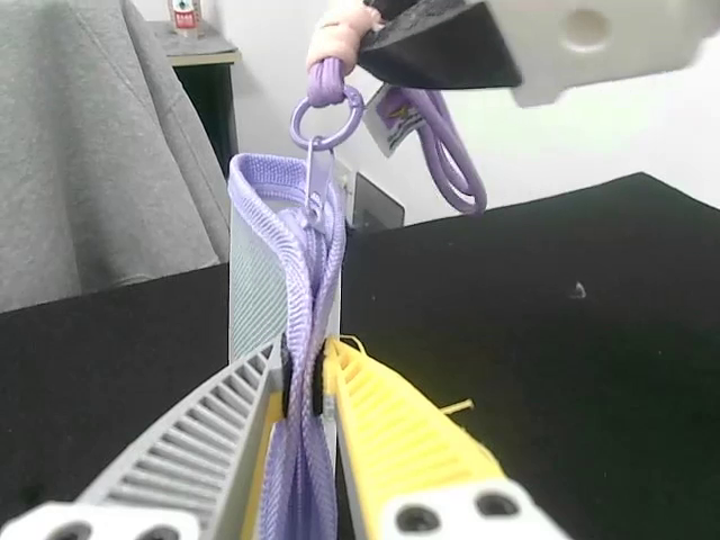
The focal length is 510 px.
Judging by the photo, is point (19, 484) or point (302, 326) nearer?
point (302, 326)

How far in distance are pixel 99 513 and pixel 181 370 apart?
0.336 m

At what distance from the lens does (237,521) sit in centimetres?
8.7

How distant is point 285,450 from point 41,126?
0.451m

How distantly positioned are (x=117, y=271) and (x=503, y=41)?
51.0cm

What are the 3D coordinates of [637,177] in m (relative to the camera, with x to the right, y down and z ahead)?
(0.368, -0.109, 0.653)

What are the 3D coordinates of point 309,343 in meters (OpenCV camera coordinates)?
(-0.010, 0.020, 0.128)

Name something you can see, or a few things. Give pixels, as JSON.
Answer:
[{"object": "small ring", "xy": [327, 118]}]

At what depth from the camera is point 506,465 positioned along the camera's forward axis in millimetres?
334

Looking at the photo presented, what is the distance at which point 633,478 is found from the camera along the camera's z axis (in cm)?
32.9

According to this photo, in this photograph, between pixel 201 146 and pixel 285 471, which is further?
pixel 201 146

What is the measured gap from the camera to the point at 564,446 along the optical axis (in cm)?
34.8

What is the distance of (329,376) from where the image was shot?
12.0cm

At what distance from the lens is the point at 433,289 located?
485 mm

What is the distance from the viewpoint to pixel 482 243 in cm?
55.1

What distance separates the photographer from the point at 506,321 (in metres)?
0.451

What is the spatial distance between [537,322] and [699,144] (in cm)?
40.3

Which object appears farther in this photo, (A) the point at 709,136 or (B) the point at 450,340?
(A) the point at 709,136
